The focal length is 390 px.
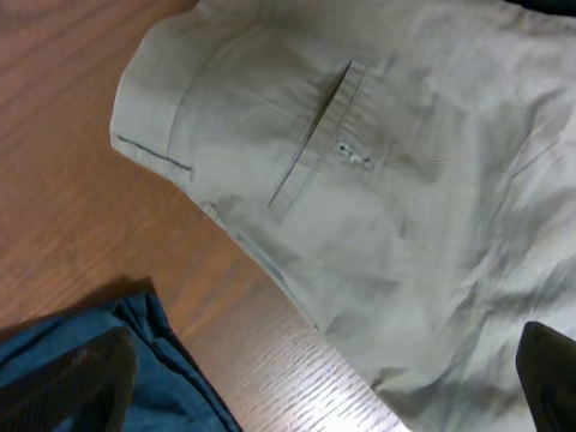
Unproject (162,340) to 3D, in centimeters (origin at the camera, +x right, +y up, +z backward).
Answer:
(-9.3, -9.3, -30.0)

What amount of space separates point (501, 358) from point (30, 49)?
15.41 inches

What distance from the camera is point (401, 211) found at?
215 mm

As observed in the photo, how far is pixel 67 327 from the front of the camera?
0.311m

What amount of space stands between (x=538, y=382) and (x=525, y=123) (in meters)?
0.179

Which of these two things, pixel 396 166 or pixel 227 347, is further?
pixel 227 347

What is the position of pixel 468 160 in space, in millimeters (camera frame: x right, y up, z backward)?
(108, 33, -222)

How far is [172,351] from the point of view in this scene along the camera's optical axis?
0.300 meters

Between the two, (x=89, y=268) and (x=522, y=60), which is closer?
(x=522, y=60)

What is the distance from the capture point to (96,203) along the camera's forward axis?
0.990 ft

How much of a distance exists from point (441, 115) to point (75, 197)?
265 millimetres

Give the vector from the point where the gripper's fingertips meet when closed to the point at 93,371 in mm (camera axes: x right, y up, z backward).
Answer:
(-49, 2, 10)

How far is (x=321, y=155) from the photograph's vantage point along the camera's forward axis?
0.212 m

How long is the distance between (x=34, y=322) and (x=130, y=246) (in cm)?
9.9

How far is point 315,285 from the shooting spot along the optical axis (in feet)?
0.833

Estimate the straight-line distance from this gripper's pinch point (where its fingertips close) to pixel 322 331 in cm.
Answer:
17.7

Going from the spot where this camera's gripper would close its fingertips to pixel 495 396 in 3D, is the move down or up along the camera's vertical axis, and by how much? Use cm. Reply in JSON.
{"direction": "down", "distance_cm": 8.1}

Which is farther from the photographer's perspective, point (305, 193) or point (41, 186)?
point (41, 186)

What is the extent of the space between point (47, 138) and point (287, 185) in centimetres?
20.0

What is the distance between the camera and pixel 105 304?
1.005 feet

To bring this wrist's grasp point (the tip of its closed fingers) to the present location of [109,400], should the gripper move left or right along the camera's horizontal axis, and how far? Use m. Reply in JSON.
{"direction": "left", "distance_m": 0.048}

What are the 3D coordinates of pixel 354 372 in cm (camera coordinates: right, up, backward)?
(5.0, -11.5, -28.3)

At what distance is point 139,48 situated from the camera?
222 mm

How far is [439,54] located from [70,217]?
0.282m

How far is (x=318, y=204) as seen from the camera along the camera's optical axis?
22.1 cm
